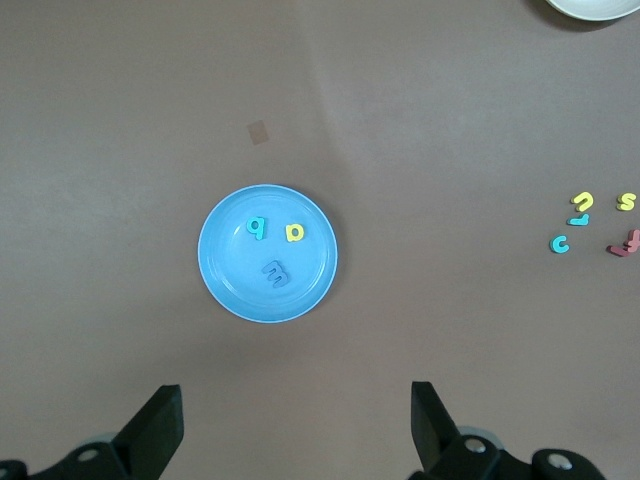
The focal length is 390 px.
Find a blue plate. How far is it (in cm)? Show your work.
Pixel: (267, 247)
Opposite edges: (198, 254), (337, 254)
Apparent size = 337 - 198 = 139 px
Actual size ≈ 19.8 cm
Depth = focal length * actual size / apparent size = 390 * 19.8 / 139 = 55.6 cm
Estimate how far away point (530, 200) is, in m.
0.555
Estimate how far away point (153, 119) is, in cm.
54.9
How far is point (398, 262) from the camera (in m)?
0.570
